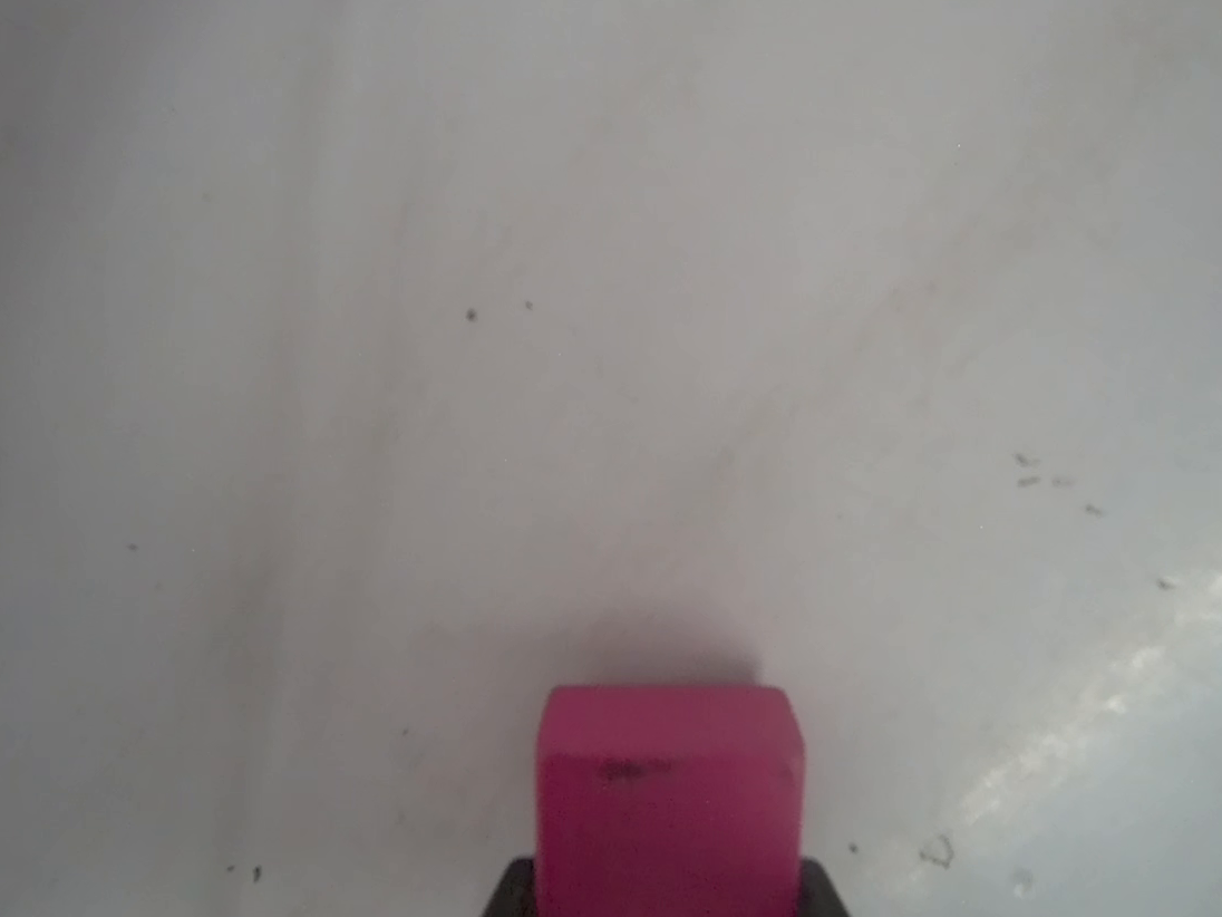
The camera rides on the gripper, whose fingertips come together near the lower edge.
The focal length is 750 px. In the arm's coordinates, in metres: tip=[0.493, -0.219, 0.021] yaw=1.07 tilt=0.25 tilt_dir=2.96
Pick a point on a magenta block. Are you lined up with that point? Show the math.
Magenta block: pixel (666, 780)
Spot straight below the gripper: (665, 906)
Error right in the picture ≈ 0.001 m
Error up in the picture ≈ 0.026 m
Picture right, in the arm's axes = (cos(yaw), sin(yaw)) = (cos(1.07), sin(1.07)) = (0.480, 0.877)
Picture up, in the arm's axes = (-sin(yaw), cos(yaw)) = (-0.877, 0.480)
Move = error right · picture right + error up · picture up = 0.001 · (0.480, 0.877) + 0.026 · (-0.877, 0.480) = (-0.022, 0.013) m
New position = tip + move = (0.493, -0.219) + (-0.022, 0.013) = (0.471, -0.206) m
Distance to move = √((-0.022)² + 0.013²) = 0.026 m
Lined up (within 0.02 m)? 0.026 ≥ 0.02, so no
